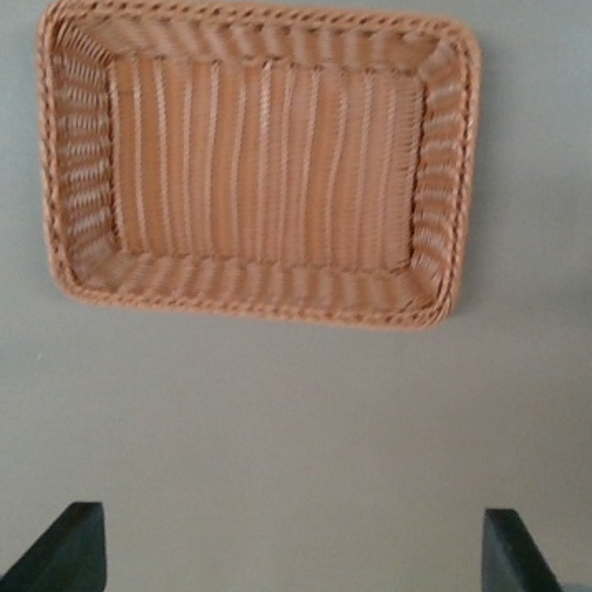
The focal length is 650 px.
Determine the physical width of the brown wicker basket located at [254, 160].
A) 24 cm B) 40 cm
A)

